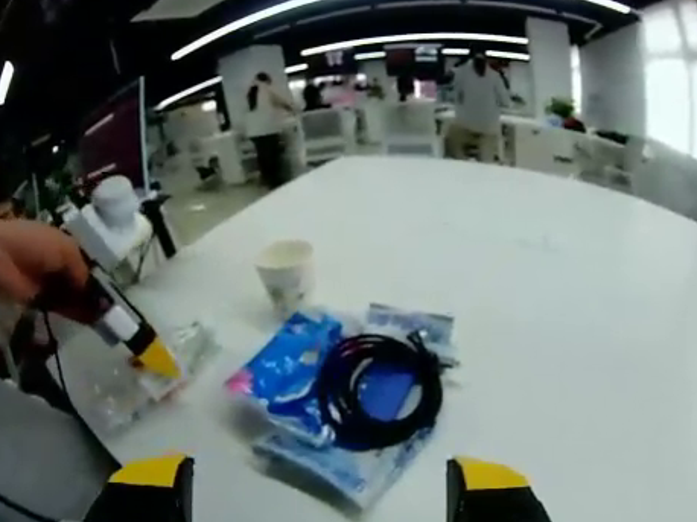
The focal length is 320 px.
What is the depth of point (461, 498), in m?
0.07
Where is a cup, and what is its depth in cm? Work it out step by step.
Location: (291, 292)
Edge pixels: (260, 279), (312, 279)
Apparent span = 312 - 260 = 52 px
Actual span ≈ 6.0 cm
Distance = focal length × actual span / apparent span = 320 × 6.0 / 52 = 36.9 cm
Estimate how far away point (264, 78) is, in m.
2.64
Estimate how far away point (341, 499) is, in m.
0.22
